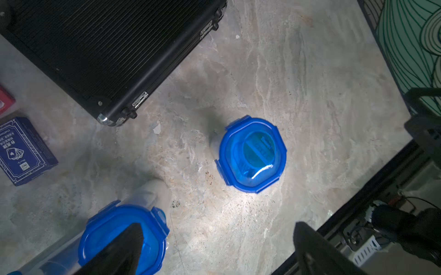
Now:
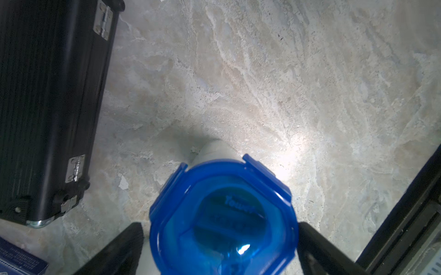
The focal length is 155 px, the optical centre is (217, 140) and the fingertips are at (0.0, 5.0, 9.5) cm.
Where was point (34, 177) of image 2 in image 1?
[123, 88]
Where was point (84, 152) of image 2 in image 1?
[149, 92]
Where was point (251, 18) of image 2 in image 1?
[279, 75]
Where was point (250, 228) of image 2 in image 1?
[266, 155]
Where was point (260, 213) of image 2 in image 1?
[273, 151]
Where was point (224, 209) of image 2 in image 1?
[259, 141]
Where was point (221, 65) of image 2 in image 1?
[253, 89]
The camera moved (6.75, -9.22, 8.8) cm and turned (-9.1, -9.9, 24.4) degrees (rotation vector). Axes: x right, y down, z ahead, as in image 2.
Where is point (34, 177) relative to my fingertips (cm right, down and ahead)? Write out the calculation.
Match in image 1: (123, 88)
Lens distortion: small
Corrected for the turn = (123, 88) rotated by (9.1, 9.9, -24.4) degrees = (136, 103)
Shift in x = 136 - 34 = 102 px
Pixels from centre = 136 - 217 = -81 px
Depth = (focal length * move right - pixels from centre * move ahead) / shift = (155 * 6.75 - (-81) * 8.8) / 102 = (1046.25 - (-712.8)) / 102 = 1759.05 / 102 = 17.2 cm
Right of the camera: about -20.4 cm
Down from the camera: about 3.8 cm
From the fingertips = (right, down, depth) - fingertips = (-20.4, 3.8, 17.2) - (0.0, 5.0, 9.5) = (-20.4, -1.2, 7.7) cm
Is that point where the fingertips would close? no
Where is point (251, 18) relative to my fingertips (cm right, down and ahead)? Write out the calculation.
Match in image 1: (279, 75)
Lens distortion: small, but non-square pixels can throw off triangulation
Estimated depth: about 20.8 cm
Right of the camera: about 4.7 cm
Down from the camera: about -15.5 cm
From the fingertips = (right, down, depth) - fingertips = (4.7, -15.5, 20.8) - (0.0, 5.0, 9.5) = (4.7, -20.5, 11.3) cm
Is that point where the fingertips would close? no
